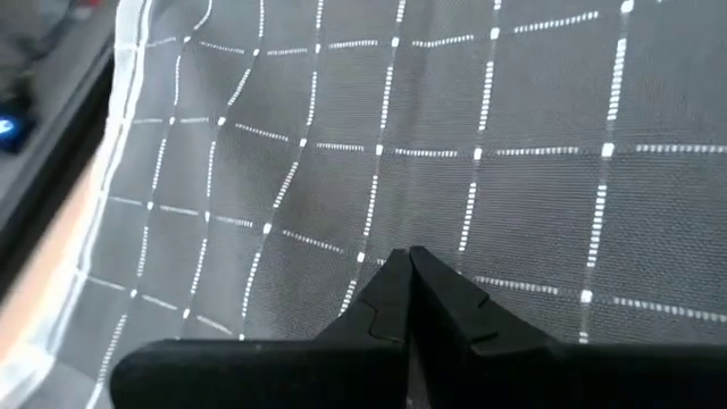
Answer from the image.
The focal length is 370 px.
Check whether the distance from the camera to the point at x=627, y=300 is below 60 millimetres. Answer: No.
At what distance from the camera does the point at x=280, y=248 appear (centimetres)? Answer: 12.4 centimetres.
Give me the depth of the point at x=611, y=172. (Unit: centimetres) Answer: 9.2 centimetres.
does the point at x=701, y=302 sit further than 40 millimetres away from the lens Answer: Yes.
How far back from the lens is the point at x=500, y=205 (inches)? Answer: 3.9 inches.
